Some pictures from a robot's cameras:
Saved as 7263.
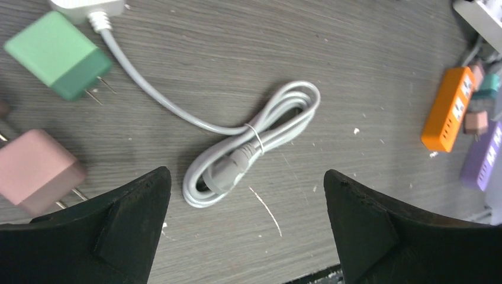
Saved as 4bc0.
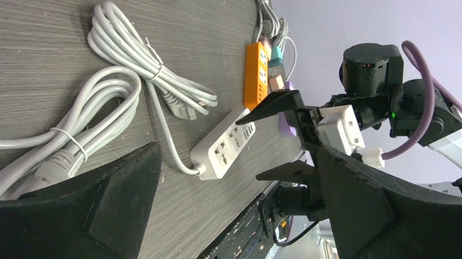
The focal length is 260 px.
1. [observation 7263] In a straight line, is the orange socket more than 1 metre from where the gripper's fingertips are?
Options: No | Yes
No
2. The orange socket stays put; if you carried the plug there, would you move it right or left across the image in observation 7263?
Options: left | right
right
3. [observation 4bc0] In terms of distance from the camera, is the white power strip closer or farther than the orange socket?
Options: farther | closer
closer
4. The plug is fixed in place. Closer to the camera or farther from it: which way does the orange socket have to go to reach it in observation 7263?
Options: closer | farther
closer
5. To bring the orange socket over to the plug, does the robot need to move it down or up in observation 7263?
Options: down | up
up
